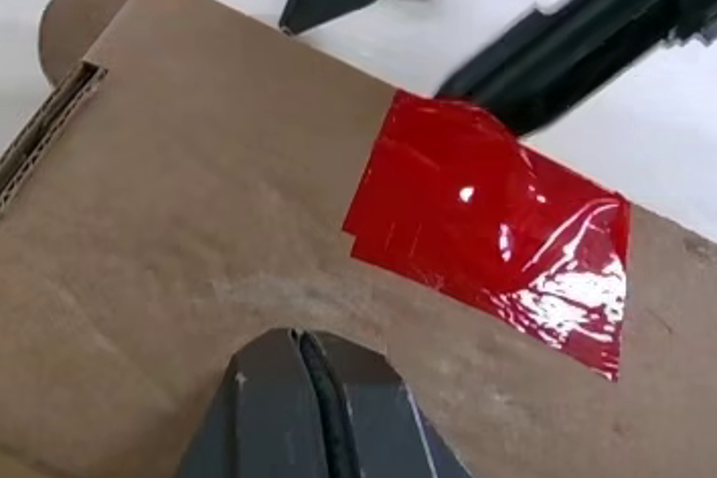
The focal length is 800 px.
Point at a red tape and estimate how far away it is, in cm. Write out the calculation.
Location: (462, 211)
Edges: (369, 160), (625, 282)
Span in the image = sqrt((625 - 369)**2 + (282 - 160)**2) = 284 px
Physical span ~ 4.6 cm
Distance from the camera = focal length * physical span / span in the image = 800 * 4.6 / 284 = 13.0 cm
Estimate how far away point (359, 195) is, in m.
0.12
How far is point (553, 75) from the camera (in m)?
0.17
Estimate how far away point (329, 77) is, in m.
0.14
